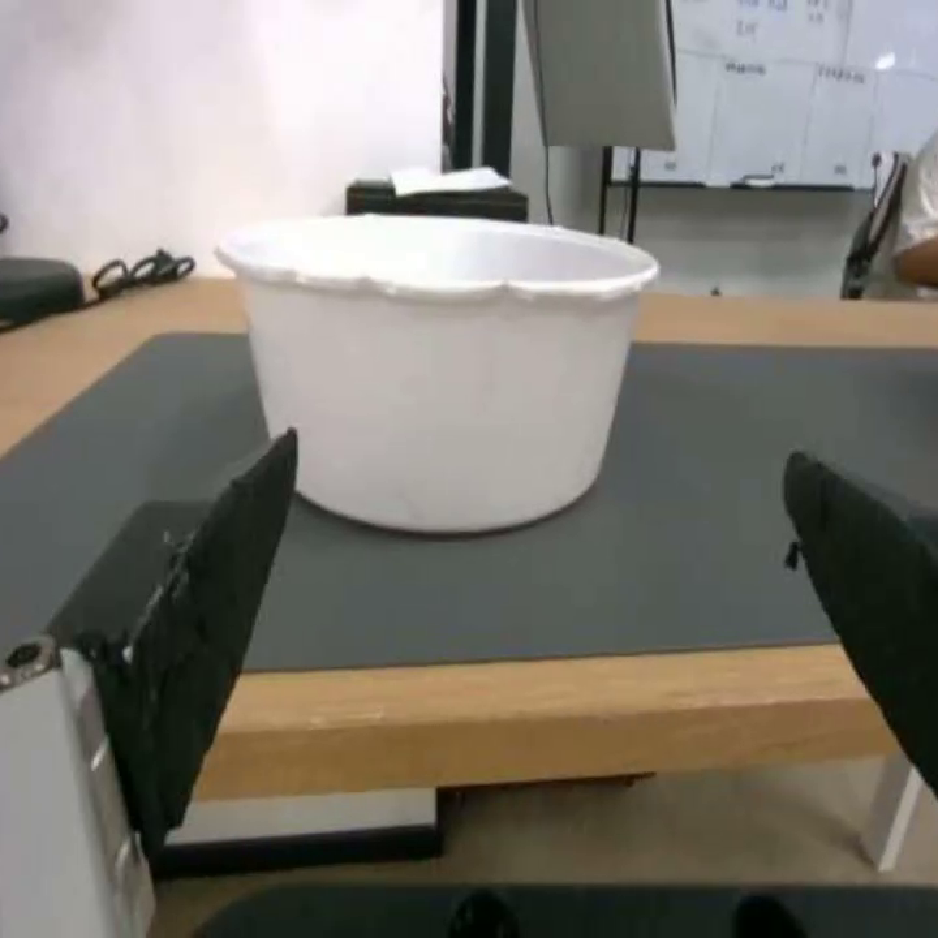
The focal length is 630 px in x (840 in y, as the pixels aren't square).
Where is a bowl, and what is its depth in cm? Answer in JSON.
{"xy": [438, 366], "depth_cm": 27.0}
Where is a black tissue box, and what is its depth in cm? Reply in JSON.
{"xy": [430, 197], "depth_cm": 68.6}
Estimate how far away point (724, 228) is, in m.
3.052
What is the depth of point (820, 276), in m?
3.192
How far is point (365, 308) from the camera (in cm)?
26.0
